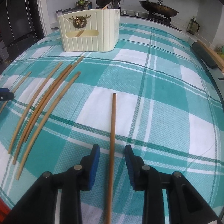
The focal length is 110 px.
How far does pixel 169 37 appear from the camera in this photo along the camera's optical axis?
1.345 feet

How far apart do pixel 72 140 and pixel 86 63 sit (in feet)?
0.57

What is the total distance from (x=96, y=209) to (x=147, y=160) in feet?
0.29

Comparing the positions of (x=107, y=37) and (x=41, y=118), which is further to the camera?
(x=107, y=37)

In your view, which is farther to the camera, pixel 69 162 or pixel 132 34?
pixel 132 34

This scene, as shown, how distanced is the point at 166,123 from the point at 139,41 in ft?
1.07

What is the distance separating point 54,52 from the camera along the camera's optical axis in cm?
26.9

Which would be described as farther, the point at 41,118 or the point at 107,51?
the point at 107,51

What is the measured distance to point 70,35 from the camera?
21.4 centimetres

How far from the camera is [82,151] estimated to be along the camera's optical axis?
4.81 inches

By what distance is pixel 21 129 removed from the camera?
131 millimetres

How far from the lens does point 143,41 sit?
31.9 cm

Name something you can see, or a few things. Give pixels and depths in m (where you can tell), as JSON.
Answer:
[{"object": "cream ribbed utensil holder", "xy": [92, 34], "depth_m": 0.211}, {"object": "wooden board", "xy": [220, 63]}, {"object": "lidded pan", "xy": [158, 8]}]

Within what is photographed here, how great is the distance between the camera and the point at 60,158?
0.375ft

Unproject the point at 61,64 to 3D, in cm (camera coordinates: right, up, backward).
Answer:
(-12.2, 11.9, -22.2)

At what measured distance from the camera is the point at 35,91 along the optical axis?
6.95 inches

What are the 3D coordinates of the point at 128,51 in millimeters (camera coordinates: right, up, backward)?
(46, 170, -259)

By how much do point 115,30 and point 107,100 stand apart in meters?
0.21
